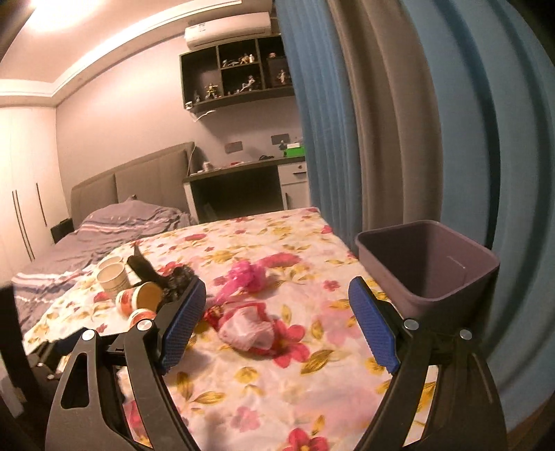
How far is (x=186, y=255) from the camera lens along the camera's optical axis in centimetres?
52.7

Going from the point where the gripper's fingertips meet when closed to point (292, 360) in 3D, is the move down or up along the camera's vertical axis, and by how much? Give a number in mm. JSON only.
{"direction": "down", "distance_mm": 114}

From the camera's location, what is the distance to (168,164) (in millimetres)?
1742

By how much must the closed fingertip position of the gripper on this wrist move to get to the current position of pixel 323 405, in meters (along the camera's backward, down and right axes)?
(-0.017, 0.132, 0.044)

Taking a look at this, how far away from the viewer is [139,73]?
5.155 feet

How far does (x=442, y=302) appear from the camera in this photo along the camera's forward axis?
0.18 meters

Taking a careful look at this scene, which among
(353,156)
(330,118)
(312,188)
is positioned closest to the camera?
(353,156)

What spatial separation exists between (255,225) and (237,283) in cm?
36.5

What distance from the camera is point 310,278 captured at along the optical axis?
36.0 centimetres

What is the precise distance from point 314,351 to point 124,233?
1640 millimetres

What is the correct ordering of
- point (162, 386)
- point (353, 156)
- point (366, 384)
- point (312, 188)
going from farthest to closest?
point (312, 188) → point (353, 156) → point (366, 384) → point (162, 386)

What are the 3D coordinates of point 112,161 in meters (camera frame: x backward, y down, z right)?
(-1.847, -0.747, -1.876)

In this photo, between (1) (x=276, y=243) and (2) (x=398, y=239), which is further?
(1) (x=276, y=243)

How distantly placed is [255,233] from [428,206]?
0.47 m

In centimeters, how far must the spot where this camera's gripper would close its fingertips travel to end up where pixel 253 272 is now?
21.3

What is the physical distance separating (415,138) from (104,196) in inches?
101.22

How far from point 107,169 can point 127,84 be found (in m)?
1.04

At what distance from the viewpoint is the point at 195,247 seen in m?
0.57

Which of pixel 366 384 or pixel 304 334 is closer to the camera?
pixel 366 384

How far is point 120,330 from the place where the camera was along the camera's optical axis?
0.26 metres

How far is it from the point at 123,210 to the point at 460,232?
2179mm

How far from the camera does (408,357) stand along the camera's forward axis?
0.05 metres

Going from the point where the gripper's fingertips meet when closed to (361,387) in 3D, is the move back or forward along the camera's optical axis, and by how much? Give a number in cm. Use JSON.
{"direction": "forward", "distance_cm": 2.6}

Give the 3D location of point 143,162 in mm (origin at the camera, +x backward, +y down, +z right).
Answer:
(-1773, -635, -1321)

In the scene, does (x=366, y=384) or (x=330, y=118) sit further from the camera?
(x=330, y=118)

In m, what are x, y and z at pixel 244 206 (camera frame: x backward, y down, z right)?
(-1.794, -0.173, -0.262)

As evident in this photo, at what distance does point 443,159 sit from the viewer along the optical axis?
12.92 inches
